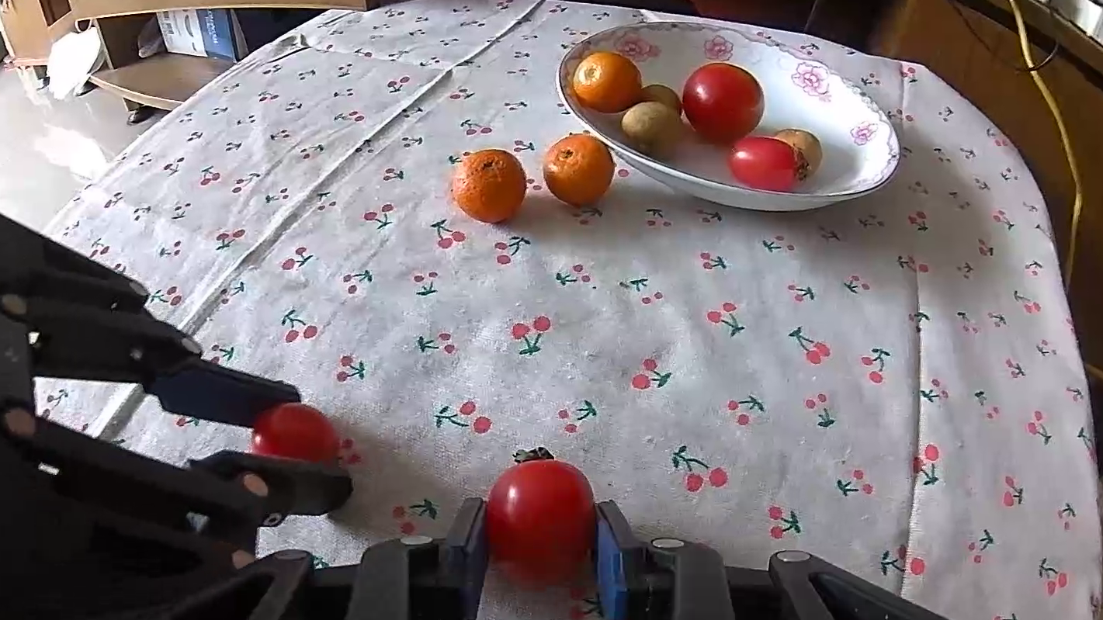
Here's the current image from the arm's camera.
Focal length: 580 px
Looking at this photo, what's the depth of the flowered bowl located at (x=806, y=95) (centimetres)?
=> 29.2 cm
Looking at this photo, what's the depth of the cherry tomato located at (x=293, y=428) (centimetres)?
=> 16.6 cm
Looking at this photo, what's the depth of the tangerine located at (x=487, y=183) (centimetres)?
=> 22.9 cm
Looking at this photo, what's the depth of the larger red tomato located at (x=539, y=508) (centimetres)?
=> 13.2 cm
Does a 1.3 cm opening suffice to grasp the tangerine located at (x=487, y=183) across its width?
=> No
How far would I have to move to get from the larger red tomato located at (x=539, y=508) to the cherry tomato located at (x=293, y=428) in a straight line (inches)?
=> 3.3 in
